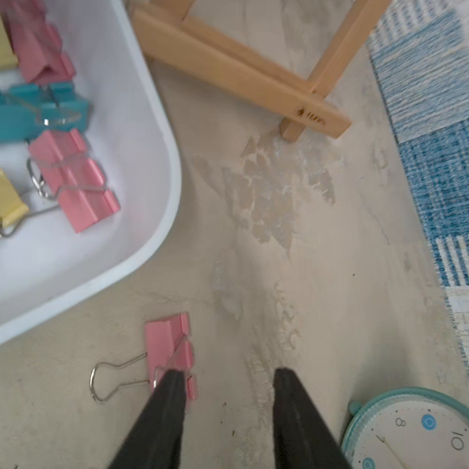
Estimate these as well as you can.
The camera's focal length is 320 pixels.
<question>Say the move that gets the fingers lined up with the storage box at <155, 156>. (Unit: inches) Use signs: + is left and down.</question>
<answer>(1.6, -1.3)</answer>
<question>how far ahead of the gripper tips is the storage box at <155, 156> along its axis
(Unit: inches)</question>
<answer>4.1</answer>
